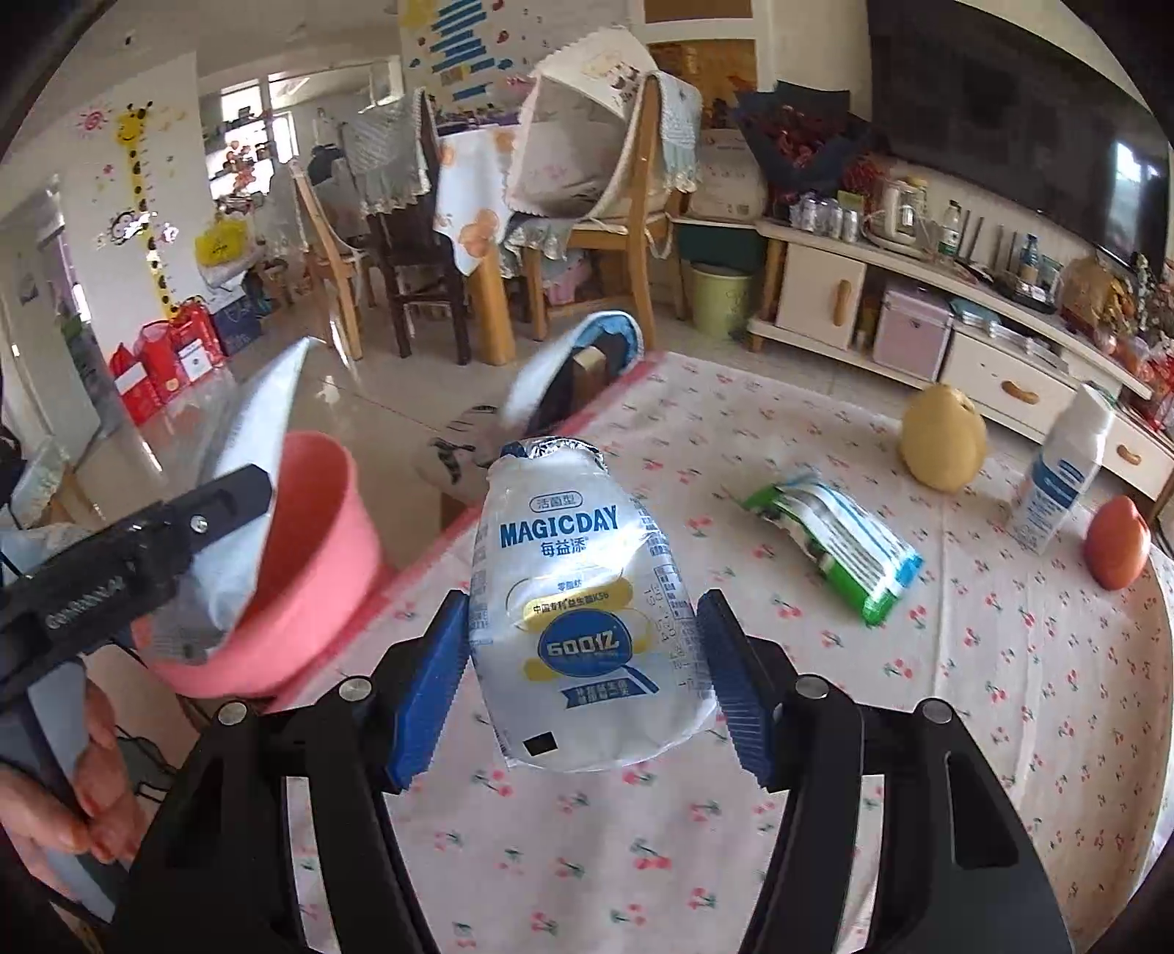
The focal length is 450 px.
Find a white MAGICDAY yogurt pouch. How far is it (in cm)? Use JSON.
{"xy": [588, 660], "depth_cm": 9.8}
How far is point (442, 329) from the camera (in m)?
1.730
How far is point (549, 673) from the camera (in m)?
0.098
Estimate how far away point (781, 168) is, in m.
0.999
